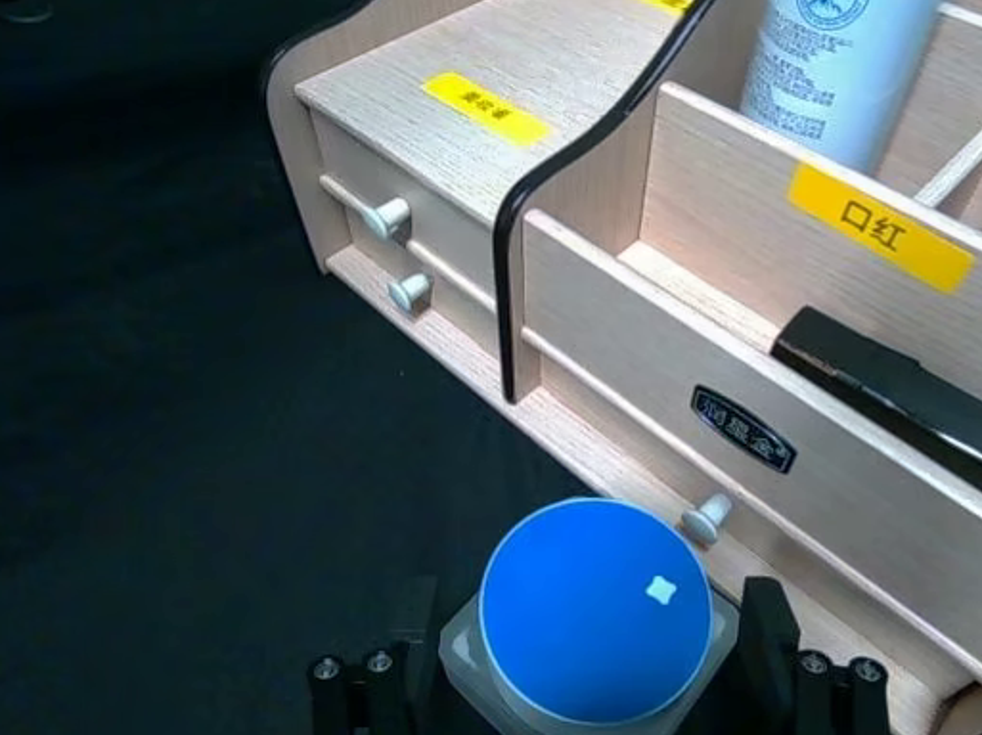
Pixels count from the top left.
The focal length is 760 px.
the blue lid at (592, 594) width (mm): 52
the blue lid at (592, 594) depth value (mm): 174
